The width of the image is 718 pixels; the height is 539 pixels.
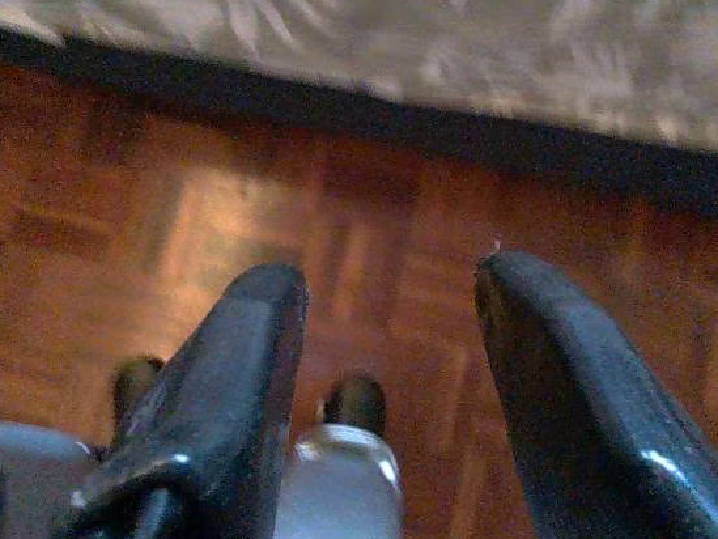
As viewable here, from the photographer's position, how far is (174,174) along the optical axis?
688 millimetres

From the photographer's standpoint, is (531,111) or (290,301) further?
(531,111)

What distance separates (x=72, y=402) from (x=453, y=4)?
634 millimetres

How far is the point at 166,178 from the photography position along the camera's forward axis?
2.259ft

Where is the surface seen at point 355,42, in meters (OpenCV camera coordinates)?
(-0.004, -0.196, 0.444)

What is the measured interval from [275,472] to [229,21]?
0.455 m

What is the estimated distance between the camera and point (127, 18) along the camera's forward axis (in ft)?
1.578

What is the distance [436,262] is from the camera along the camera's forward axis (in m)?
0.681

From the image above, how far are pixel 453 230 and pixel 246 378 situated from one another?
2.097ft

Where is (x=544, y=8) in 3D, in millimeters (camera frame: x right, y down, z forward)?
(137, -192, 374)

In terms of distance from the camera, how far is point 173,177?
2.258 feet

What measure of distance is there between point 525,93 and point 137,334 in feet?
1.772

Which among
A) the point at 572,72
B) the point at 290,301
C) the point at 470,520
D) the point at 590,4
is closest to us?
the point at 290,301

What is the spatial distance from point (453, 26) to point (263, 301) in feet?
1.296

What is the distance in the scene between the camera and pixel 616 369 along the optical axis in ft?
0.203

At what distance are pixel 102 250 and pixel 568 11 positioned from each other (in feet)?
1.980

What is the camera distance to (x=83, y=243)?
2.259 ft

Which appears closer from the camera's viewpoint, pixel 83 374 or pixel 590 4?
pixel 590 4

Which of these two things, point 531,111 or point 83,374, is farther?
point 83,374

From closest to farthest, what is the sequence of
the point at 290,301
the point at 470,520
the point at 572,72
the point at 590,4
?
1. the point at 290,301
2. the point at 590,4
3. the point at 572,72
4. the point at 470,520

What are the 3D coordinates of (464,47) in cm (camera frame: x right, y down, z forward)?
(8.8, -18.6, 42.9)

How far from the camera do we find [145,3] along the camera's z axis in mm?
452

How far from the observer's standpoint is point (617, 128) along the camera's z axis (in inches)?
19.62
